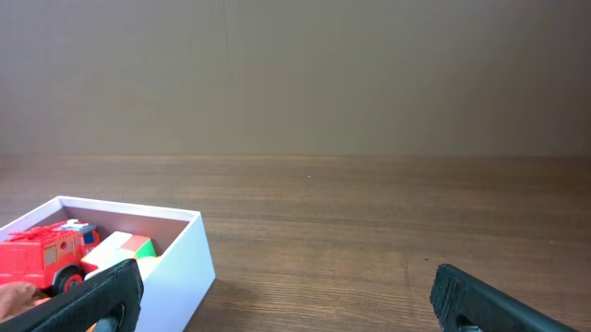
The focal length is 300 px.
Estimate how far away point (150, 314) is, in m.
0.233
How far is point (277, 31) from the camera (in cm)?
52.9
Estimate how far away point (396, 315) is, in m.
0.288
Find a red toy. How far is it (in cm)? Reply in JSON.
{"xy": [43, 252], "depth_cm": 27.2}
